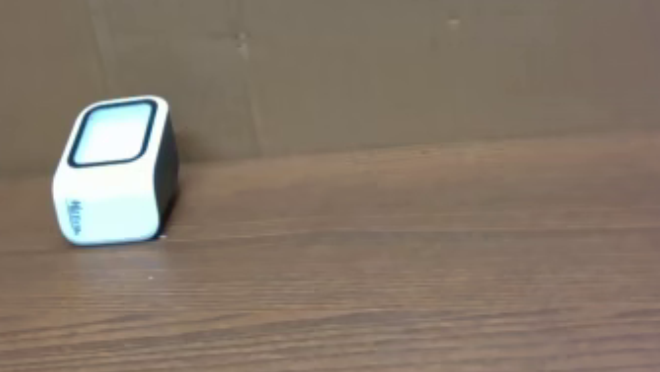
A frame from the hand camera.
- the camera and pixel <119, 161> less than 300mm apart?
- no
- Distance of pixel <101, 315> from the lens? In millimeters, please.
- Maybe 431mm.
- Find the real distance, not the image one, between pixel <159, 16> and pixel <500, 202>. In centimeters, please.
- Around 35.2cm, point to point.
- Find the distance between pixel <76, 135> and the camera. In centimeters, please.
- The depth is 54.2cm.
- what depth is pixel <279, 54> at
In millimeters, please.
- I'd say 603mm.
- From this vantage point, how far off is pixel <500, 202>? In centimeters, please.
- Roughly 51.0cm from the viewpoint.
